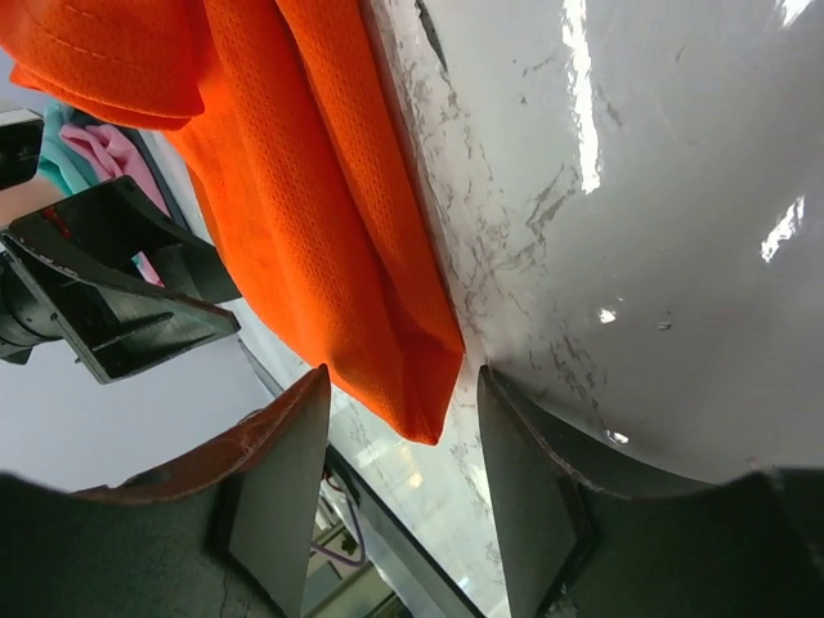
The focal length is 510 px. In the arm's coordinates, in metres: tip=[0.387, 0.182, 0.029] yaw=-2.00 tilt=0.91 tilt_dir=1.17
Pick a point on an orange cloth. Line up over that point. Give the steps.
Orange cloth: pixel (262, 89)
Spot straight below the gripper: (403, 380)
Offset right in the image ≈ -0.042 m
Offset up in the image ≈ 0.074 m
Image right, in the arm's axes = (cos(yaw), sin(yaw)) = (cos(-2.00), sin(-2.00)) = (-0.416, -0.909)
Image up, in the arm's axes = (-sin(yaw), cos(yaw)) = (0.909, -0.416)
Move = offset right × image right + offset up × image up = -0.042 × (-0.416, -0.909) + 0.074 × (0.909, -0.416) = (0.085, 0.007) m
New position = tip + move = (0.387, 0.182) + (0.085, 0.007) = (0.472, 0.189) m
Distance to move = √(0.085² + 0.007²) = 0.085 m
Lined up before the move (within 0.02 m)? 0.085 ≥ 0.02, so no
